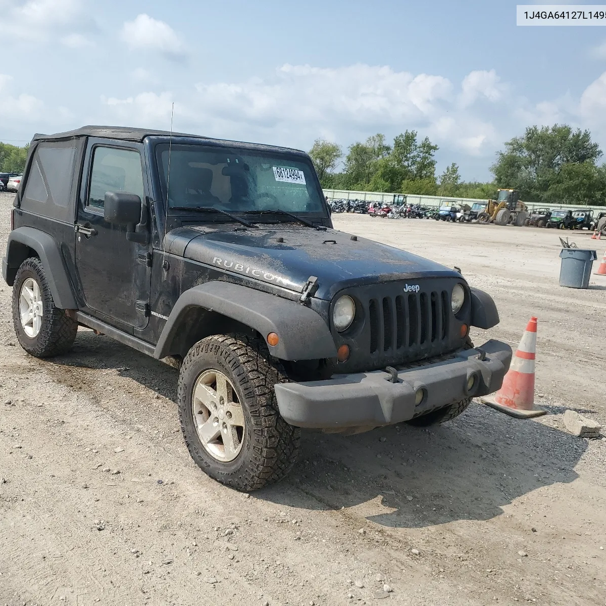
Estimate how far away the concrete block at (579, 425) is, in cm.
493.4
